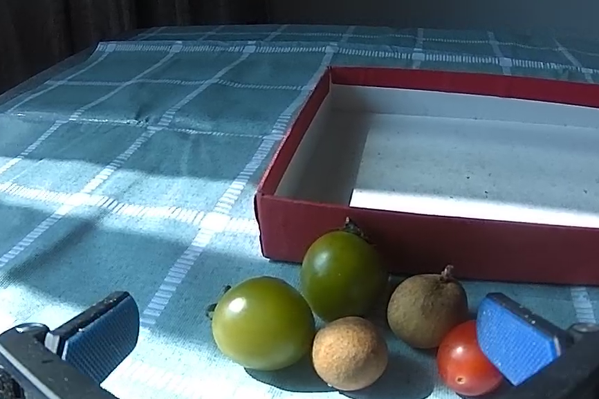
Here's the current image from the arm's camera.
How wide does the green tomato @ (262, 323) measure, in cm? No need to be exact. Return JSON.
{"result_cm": 3}
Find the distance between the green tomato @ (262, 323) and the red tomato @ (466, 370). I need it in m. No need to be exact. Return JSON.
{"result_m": 0.07}
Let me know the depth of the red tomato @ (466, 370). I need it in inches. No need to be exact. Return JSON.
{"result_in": 6}
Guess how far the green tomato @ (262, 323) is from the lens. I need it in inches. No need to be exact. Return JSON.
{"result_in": 6}
